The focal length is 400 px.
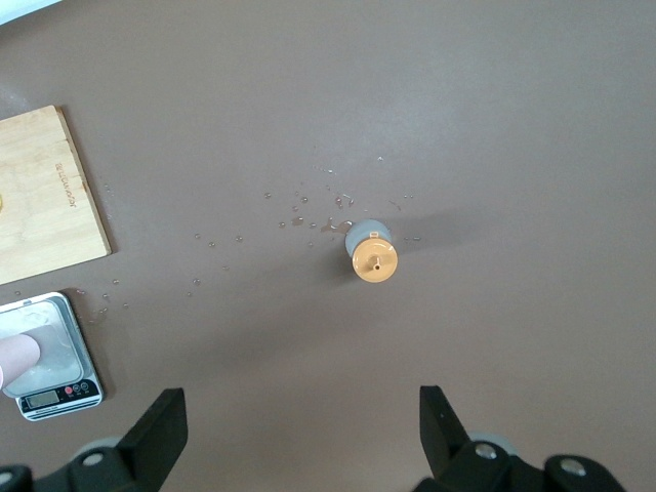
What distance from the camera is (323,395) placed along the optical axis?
66.8 cm

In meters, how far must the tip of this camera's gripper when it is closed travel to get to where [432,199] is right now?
0.496

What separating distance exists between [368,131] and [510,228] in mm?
266

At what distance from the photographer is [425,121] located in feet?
1.945

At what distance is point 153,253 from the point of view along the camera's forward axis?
2.104 feet

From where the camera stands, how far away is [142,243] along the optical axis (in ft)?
2.097

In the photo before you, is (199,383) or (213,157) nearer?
(213,157)

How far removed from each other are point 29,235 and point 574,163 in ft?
2.809

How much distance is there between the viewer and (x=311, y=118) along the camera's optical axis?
0.599 m

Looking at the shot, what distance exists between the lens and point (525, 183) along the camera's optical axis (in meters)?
0.601

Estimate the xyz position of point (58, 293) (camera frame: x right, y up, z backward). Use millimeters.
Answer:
(-437, -74, -632)

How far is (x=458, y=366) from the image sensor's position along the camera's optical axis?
2.135 feet

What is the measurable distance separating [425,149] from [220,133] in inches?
12.35

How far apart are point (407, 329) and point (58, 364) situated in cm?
56.9

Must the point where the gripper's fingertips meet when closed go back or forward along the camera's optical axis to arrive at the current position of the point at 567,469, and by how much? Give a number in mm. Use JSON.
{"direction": "back", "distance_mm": 69}

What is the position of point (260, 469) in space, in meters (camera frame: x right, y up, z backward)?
(-0.123, -0.393, -0.695)

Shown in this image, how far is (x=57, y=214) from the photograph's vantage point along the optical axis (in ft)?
2.034

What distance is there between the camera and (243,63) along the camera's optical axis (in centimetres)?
58.9

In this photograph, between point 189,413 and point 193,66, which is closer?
point 193,66

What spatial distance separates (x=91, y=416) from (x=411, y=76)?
779 millimetres

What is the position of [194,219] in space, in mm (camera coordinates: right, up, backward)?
(-217, 44, -630)

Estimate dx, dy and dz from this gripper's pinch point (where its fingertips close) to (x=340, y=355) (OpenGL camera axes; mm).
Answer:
(28, -118, -492)

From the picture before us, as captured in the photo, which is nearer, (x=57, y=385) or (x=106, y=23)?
(x=106, y=23)

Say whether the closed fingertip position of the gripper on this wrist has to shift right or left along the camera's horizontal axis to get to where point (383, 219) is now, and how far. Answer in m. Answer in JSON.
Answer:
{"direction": "right", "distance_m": 0.094}

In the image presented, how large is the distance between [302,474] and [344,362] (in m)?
0.224
